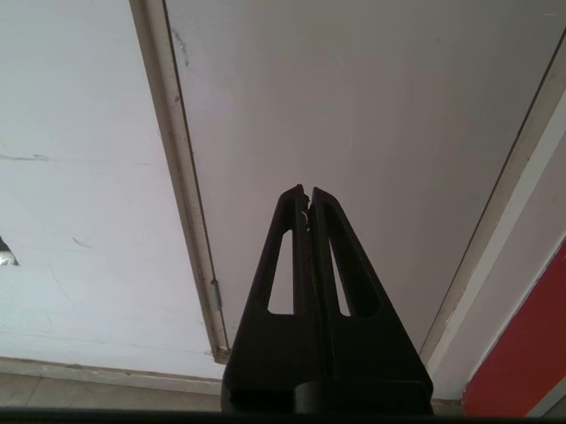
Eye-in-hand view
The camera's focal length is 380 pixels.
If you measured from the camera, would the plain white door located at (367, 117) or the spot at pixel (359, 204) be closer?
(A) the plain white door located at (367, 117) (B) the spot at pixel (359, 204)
A
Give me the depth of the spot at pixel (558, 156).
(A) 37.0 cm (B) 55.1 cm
B
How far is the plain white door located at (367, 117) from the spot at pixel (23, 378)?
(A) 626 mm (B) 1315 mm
B
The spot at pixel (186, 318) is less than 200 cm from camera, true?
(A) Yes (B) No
A
